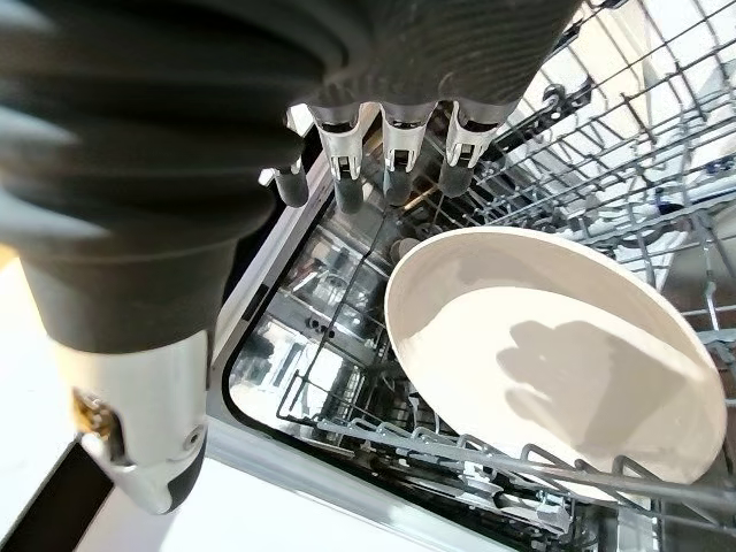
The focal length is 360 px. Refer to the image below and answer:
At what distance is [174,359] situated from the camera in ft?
0.208

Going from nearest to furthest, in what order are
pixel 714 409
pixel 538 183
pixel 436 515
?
pixel 714 409
pixel 436 515
pixel 538 183

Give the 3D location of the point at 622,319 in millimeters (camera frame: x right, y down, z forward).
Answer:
(149, 14, 201)

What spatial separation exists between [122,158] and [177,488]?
73 millimetres

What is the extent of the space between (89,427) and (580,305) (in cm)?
23.9

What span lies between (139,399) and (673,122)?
52.3cm

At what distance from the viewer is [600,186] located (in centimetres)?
41.0

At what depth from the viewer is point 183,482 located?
8.4 cm

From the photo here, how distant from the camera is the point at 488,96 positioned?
7.3 centimetres

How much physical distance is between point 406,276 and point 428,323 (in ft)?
0.172

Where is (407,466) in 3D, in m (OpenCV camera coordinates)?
(0.049, 0.150, 0.316)

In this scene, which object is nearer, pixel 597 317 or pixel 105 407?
pixel 105 407

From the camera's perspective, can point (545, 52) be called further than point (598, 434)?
No

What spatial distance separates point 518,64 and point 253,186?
1.99 inches

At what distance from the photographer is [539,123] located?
0.445 meters

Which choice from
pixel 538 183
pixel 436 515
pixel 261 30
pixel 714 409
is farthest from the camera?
pixel 538 183

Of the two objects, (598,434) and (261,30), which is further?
(598,434)

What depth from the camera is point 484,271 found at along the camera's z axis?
0.799 feet

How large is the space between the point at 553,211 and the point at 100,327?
1.655ft

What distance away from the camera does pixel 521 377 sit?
269 mm

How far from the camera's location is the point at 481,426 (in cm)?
28.2

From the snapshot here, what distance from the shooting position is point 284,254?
0.309 meters

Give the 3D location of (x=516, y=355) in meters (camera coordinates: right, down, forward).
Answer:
(0.121, 0.046, 0.266)
